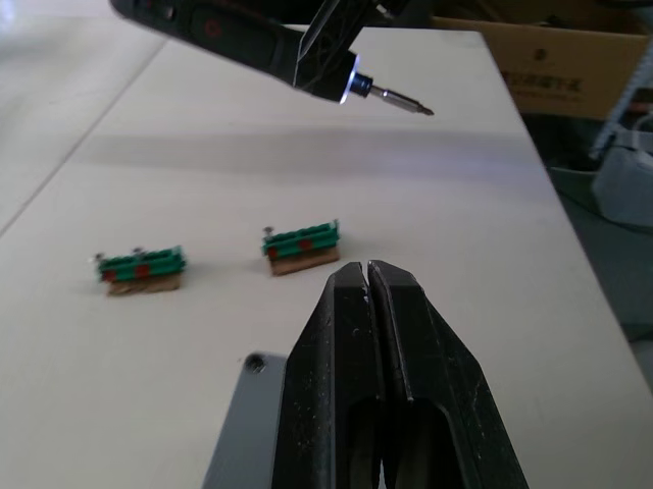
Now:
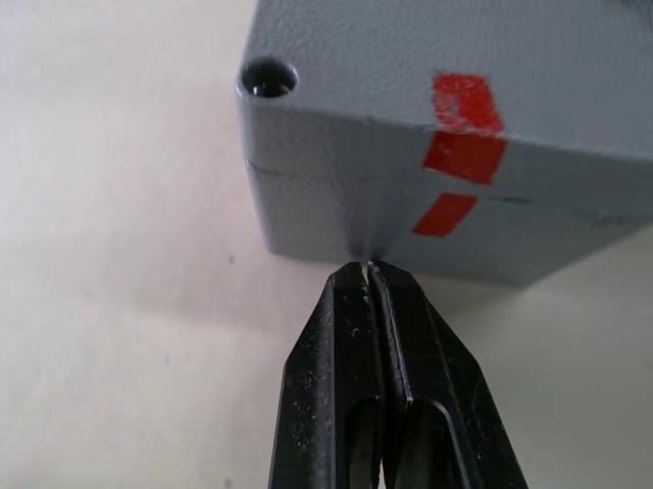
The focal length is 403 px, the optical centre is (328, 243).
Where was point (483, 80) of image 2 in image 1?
out of view
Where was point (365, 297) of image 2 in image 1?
on the gripper
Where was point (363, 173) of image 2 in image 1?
out of view
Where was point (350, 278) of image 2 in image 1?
on the gripper
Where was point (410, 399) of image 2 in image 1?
on the gripper
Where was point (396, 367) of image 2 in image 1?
on the gripper
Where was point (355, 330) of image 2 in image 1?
on the gripper
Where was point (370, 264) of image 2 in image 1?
on the gripper
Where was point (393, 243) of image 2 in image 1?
out of view
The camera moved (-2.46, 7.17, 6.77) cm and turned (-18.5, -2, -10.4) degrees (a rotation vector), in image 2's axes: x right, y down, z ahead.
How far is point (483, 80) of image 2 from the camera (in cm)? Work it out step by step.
Match in image 1: out of view, so can't triangulate
Estimated depth ≈ 6.0 cm
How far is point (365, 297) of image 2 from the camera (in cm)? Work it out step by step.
Match in image 1: it moves with the camera, so can't triangulate
Estimated depth ≈ 7.3 cm
